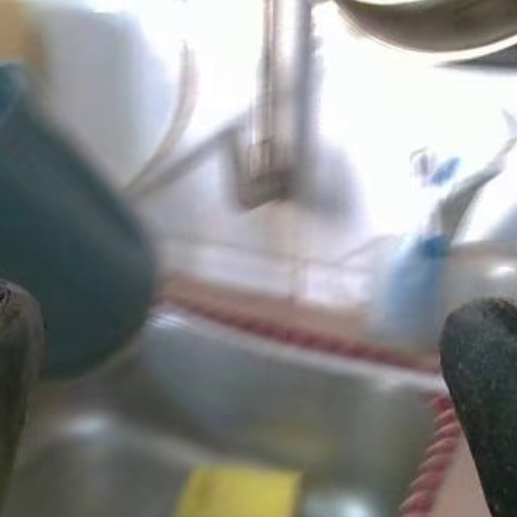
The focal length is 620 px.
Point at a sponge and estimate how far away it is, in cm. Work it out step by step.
Position in the image: (238, 507)
Edges: (178, 501), (295, 515)
Size in the image = sqrt((295 - 178)^2 + (515 - 501)^2) = 118 px
Physical size ≈ 9.9 cm
Distance from the camera = focal length * physical size / size in the image = 620 * 9.9 / 118 = 52.0 cm
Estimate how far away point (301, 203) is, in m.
0.560
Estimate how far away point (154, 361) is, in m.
0.593
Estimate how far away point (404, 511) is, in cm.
32.4
